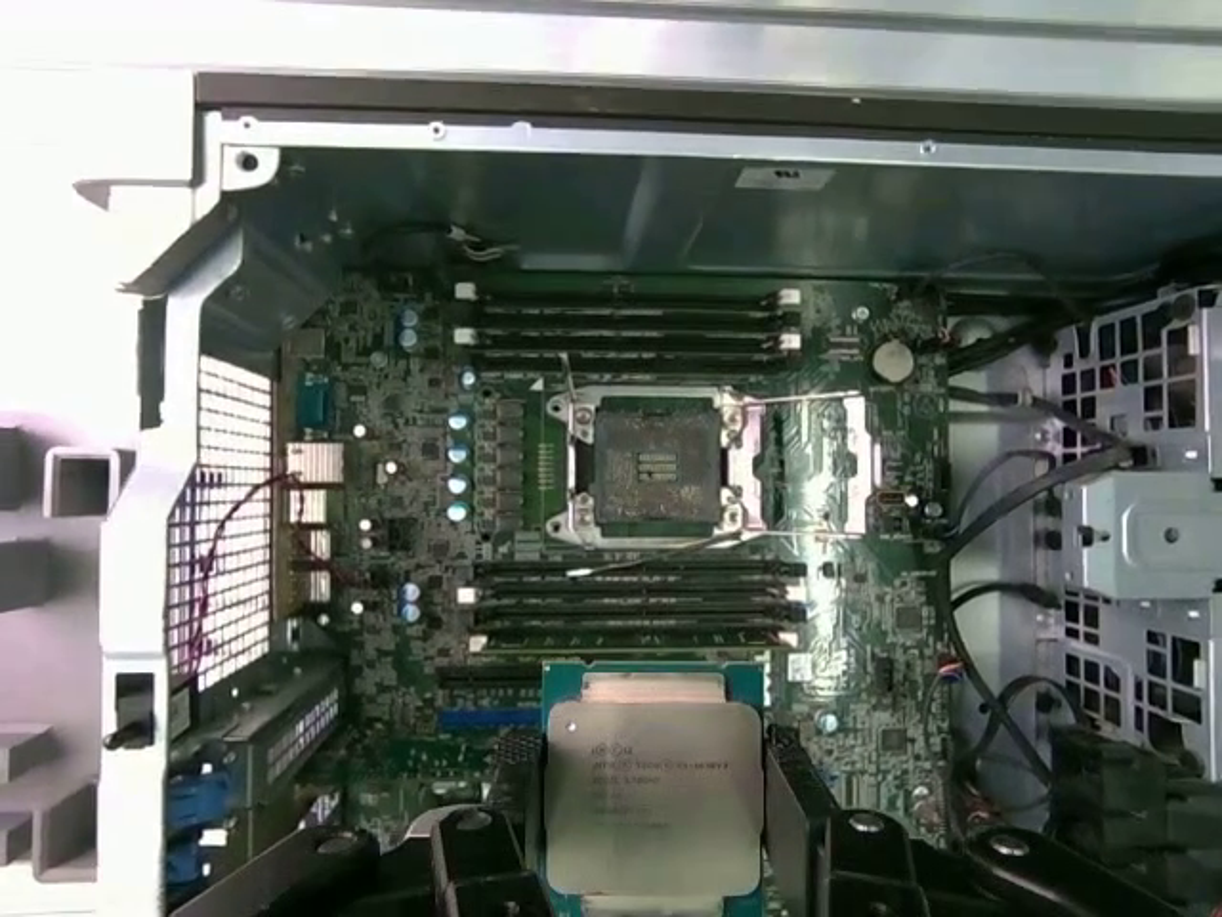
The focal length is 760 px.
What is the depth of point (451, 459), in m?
0.340
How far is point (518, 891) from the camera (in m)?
0.089
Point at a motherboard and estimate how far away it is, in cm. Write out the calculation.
Position in the image: (548, 467)
Edges: (289, 555), (933, 553)
Span in pixels = sqrt((933 - 289)**2 + (555 - 553)**2) = 644 px
Actual span ~ 29.7 cm
Distance from the camera = focal length * actual span / span in pixels = 760 * 29.7 / 644 = 35.0 cm
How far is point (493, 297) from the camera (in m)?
0.349
